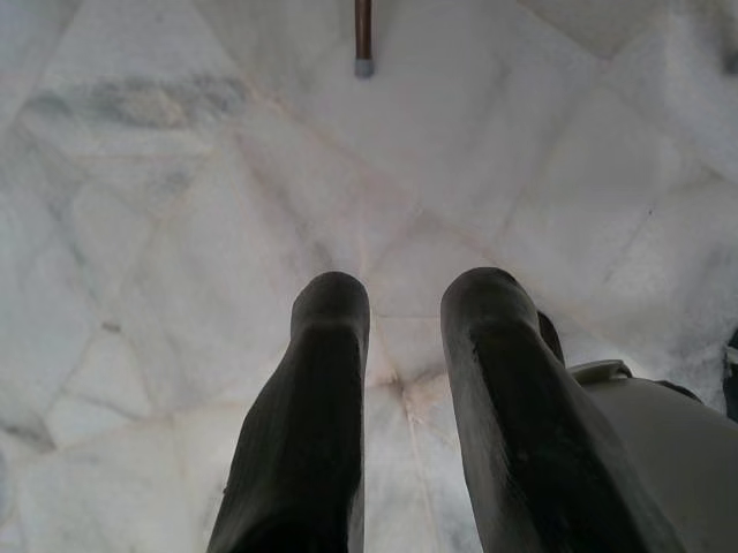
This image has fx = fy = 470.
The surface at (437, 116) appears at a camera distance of 57.2 cm.
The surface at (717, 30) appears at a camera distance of 52.5 cm.
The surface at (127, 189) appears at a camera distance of 64.0 cm.
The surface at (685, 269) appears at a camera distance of 54.1 cm.
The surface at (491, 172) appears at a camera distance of 56.6 cm.
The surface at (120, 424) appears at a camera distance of 66.0 cm.
